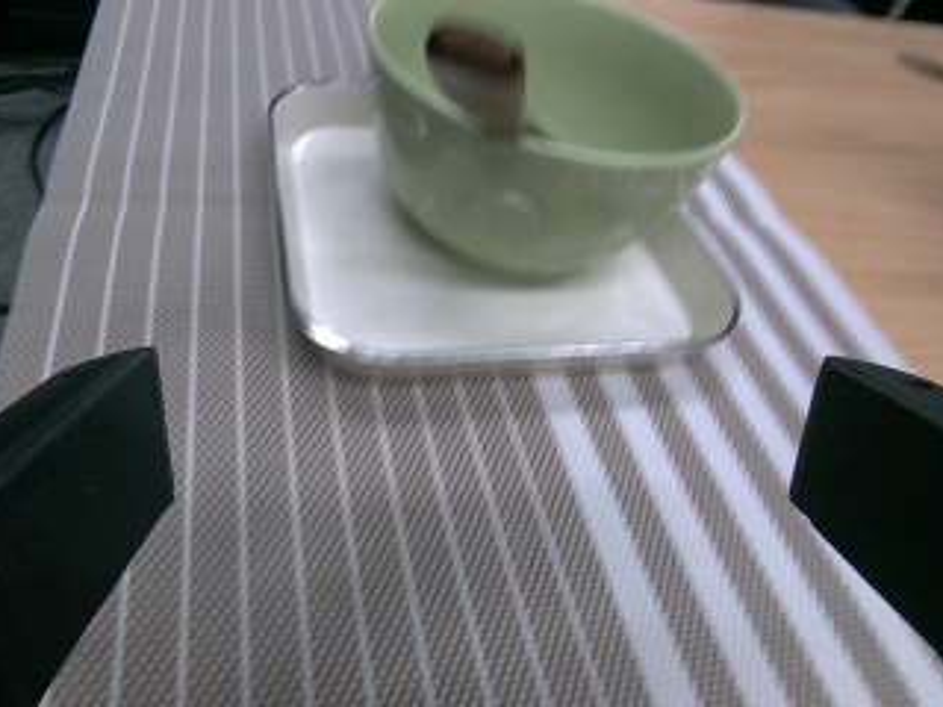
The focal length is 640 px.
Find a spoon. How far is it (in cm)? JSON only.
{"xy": [475, 60], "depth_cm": 14.6}
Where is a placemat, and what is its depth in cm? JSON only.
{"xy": [514, 540], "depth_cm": 16.6}
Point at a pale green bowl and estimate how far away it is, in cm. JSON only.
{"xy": [537, 201], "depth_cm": 18.1}
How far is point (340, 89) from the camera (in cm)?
26.7
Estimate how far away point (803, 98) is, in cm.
39.2
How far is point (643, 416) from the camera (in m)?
0.201
